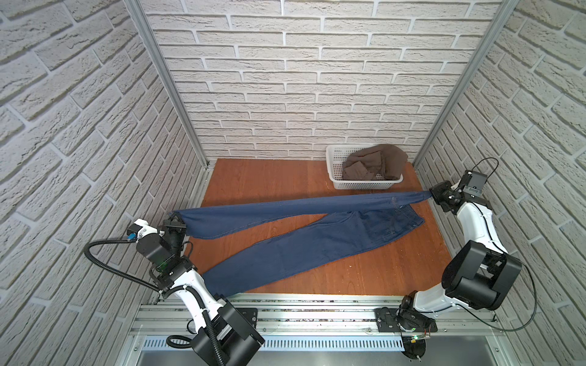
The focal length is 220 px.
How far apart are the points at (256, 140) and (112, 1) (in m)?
0.681
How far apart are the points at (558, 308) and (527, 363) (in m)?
0.228
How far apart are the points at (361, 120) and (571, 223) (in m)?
0.776
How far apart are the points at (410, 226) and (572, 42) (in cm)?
71.4
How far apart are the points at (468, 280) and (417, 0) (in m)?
0.848
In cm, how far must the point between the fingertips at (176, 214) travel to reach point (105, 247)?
19.8
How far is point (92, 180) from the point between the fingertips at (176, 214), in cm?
24.0
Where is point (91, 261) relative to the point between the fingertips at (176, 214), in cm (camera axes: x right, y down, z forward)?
-6.1, 7.9, -24.2
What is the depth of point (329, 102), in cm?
101.3
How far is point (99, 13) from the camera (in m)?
0.603
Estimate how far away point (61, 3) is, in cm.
49.5
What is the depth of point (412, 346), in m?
0.719
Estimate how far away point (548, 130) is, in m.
0.601
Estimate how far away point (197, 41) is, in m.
0.811
